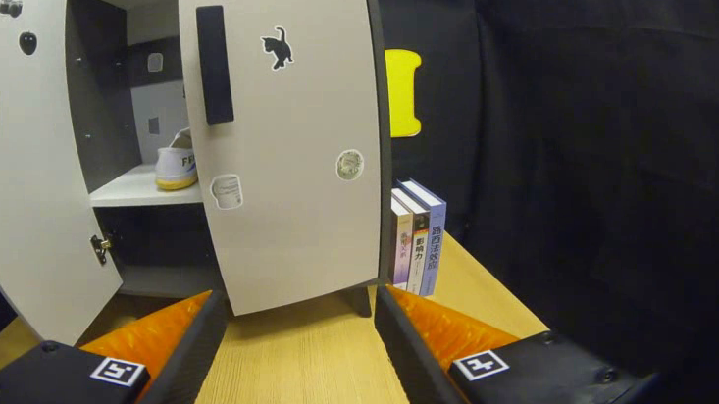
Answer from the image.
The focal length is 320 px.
Tell me how far into the scene the spot at column 271, row 98 sits, measured from the camera. A rough figure will do. Tell me briefly. Answer: I'd estimate 354mm.
Could you tell me how far apart the spot at column 487, row 187 and the spot at column 184, row 13 really are? A rough figure will do. Tell me briefly. Answer: 1086mm or so.
ok so the spot at column 77, row 186 and the spot at column 504, row 312, which one is further away from the camera in this shot
Tell me briefly. Answer: The spot at column 504, row 312 is further away.
I want to know how far the spot at column 341, row 77 is from the camera. A rough figure will do. Tell me briefly. Answer: Its depth is about 377mm.
Who's closer to the camera, the spot at column 184, row 13 or the spot at column 524, row 48? Tell me briefly. Answer: The spot at column 184, row 13 is in front.
Depth of the spot at column 487, row 187 from the viewer? A rough figure will do. Tell me briefly. Answer: Somewhere near 1087mm.
